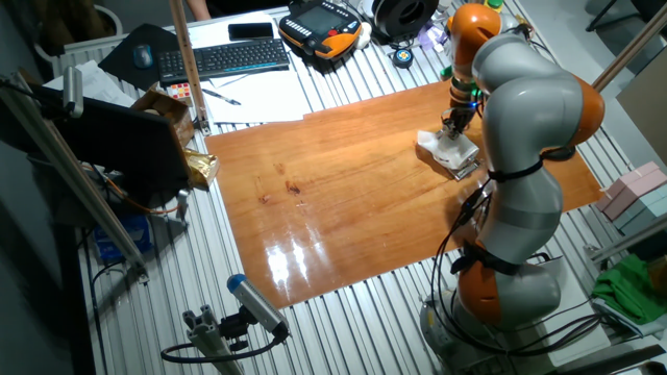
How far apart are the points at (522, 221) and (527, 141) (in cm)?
16.0
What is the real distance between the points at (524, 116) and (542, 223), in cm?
21.6
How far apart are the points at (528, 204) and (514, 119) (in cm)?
17.0
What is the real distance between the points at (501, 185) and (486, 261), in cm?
15.8
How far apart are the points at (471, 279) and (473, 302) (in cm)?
4.7
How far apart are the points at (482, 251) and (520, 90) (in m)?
0.330
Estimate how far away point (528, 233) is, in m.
0.919
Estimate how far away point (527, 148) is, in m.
0.869
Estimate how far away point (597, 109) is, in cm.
85.5
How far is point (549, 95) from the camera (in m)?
0.844
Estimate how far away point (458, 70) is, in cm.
127.5
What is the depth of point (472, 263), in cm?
98.1
